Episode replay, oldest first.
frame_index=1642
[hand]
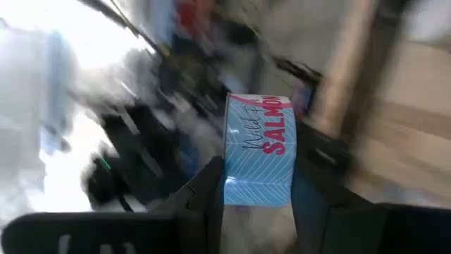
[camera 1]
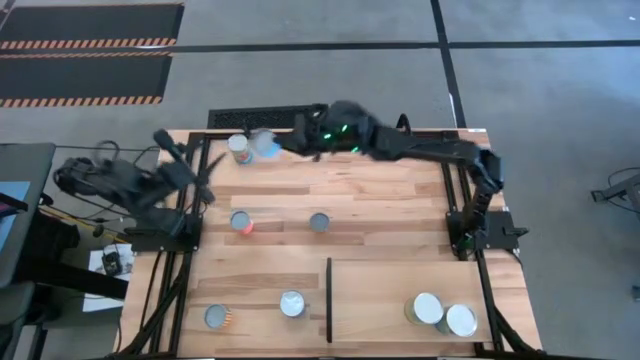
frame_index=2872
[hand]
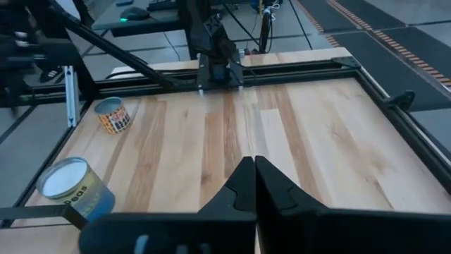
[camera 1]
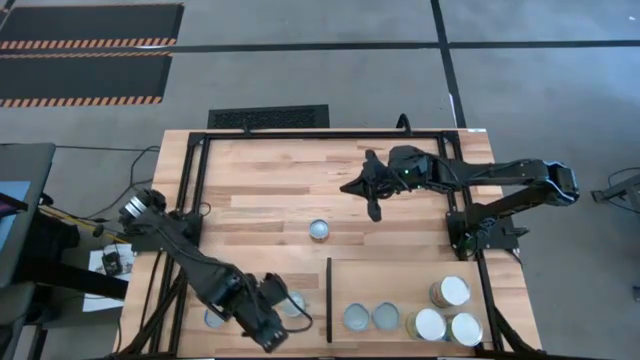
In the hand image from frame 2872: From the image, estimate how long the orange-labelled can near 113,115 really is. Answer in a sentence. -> Measured along its longest side, the orange-labelled can near 113,115 is about 8 cm.
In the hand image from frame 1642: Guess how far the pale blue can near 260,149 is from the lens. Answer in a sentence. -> The pale blue can near 260,149 appears at a camera distance of 10 cm.
